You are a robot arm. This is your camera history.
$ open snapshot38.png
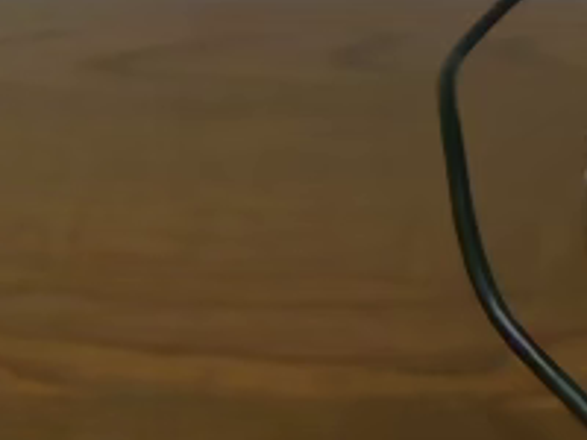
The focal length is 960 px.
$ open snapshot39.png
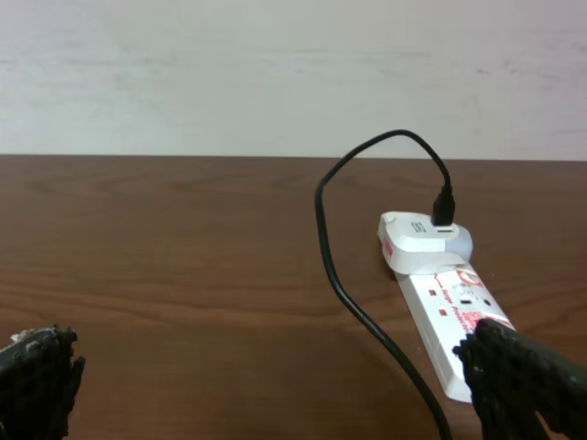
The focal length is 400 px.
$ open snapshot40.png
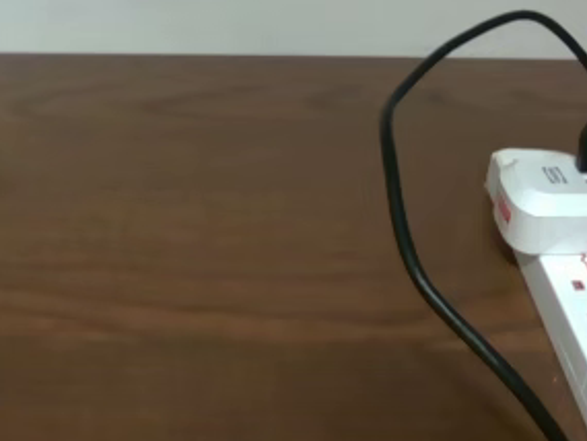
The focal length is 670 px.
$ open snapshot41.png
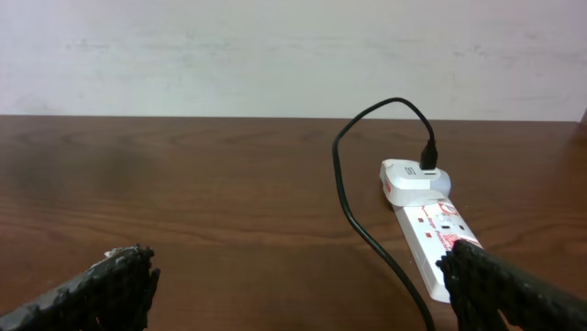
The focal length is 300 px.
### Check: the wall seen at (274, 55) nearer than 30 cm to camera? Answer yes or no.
No

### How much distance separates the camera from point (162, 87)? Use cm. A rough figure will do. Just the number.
60

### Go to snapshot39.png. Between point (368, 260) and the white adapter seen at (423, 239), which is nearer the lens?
white adapter seen at (423, 239)

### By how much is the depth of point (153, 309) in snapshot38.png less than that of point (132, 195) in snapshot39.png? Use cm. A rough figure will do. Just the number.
13

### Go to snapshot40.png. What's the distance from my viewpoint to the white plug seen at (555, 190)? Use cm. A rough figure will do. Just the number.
33

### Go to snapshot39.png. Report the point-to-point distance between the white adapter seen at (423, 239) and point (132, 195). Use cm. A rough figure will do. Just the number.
36

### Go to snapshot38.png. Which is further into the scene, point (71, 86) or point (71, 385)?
point (71, 86)

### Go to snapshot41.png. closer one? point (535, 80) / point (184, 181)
point (184, 181)

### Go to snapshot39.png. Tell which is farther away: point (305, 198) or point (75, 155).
point (75, 155)

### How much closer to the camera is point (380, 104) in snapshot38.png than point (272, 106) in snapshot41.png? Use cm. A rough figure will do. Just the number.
12

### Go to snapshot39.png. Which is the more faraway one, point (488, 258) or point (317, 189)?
point (317, 189)

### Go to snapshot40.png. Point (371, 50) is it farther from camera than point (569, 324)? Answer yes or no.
Yes

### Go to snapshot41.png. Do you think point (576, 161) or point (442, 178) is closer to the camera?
point (442, 178)

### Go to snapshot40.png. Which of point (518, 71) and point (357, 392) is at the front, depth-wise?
point (357, 392)

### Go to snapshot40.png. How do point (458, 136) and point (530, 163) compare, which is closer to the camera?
point (530, 163)

